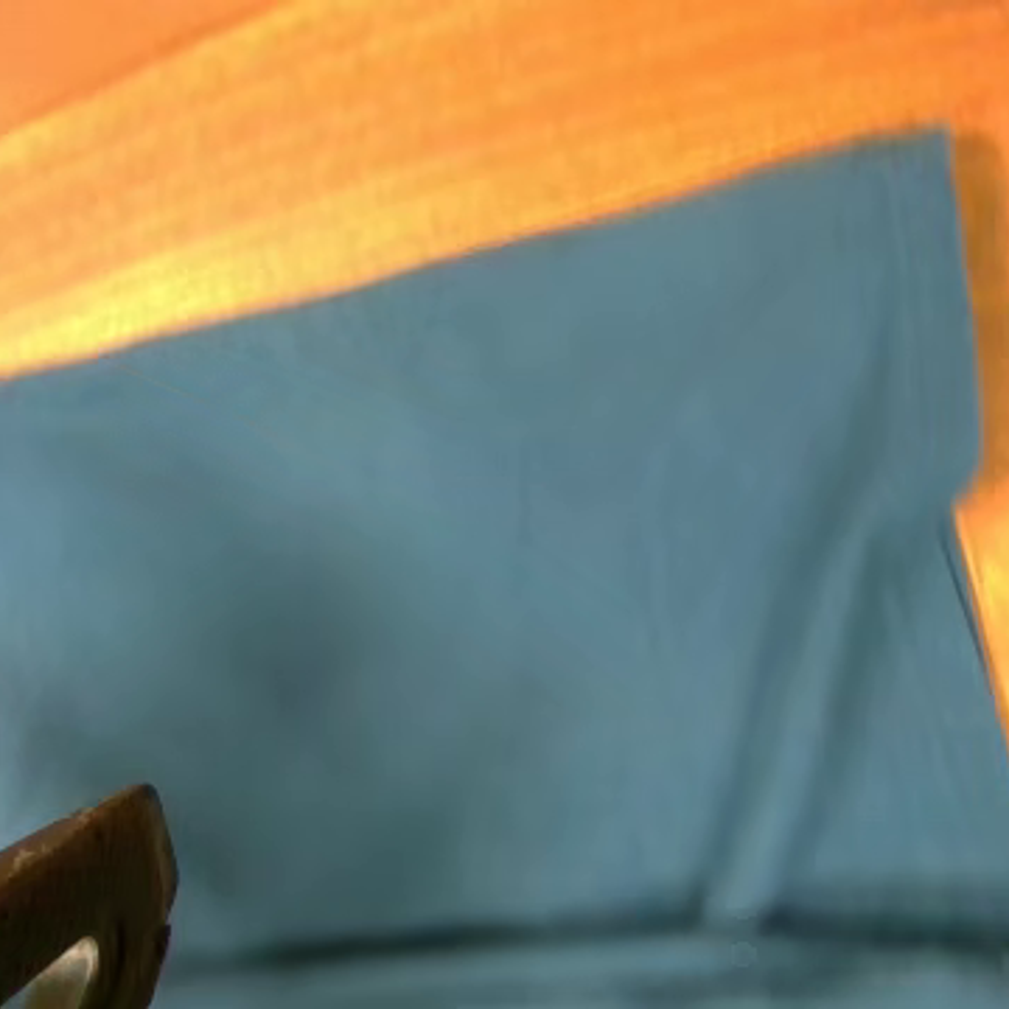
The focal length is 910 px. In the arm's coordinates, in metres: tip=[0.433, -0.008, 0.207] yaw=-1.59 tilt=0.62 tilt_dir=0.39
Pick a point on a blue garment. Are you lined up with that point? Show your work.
Blue garment: at (447, 564)
Where the gripper would land if it went straight down: (806, 695)
Offset right in the image ≈ -0.134 m
Offset up in the image ≈ 0.044 m
Image right, in the arm's axes = (cos(yaw), sin(yaw)) = (cos(-1.59), sin(-1.59)) = (-0.019, -1.000)
Image up, in the arm's axes = (-sin(yaw), cos(yaw)) = (1.000, -0.019)
Move = offset right · image right + offset up · image up = -0.134 · (-0.019, -1.000) + 0.044 · (1.000, -0.019) = (0.047, 0.133) m
New position = tip + move = (0.433, -0.008) + (0.047, 0.133) = (0.480, 0.125) m
Distance to move = √(0.047² + 0.133²) = 0.141 m
Lined up (within 0.02 m)? 0.141 ≥ 0.02, so no
